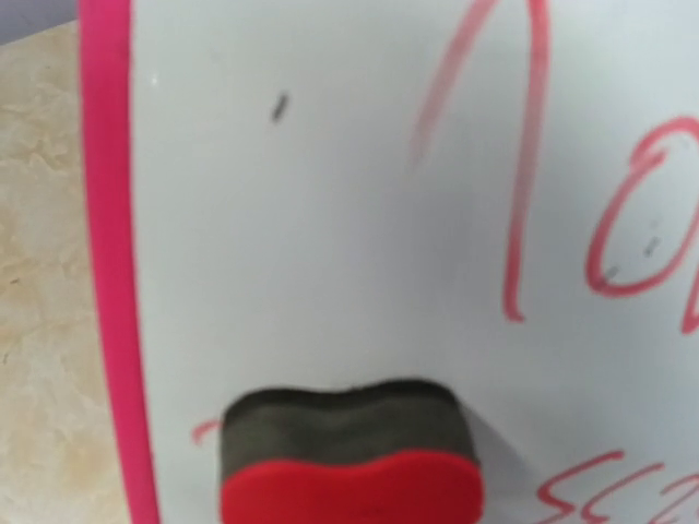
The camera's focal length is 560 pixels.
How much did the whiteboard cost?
I can't tell the whiteboard's price from a photo.
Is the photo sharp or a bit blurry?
A bit blurry
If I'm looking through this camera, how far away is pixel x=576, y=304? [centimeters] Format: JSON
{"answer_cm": 8.1}
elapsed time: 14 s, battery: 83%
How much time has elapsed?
14 seconds have elapsed.
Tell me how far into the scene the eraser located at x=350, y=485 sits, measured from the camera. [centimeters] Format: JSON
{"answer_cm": 7.0}
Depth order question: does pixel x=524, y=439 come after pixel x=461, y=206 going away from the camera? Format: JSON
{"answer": true}
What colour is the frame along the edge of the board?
Bright pink
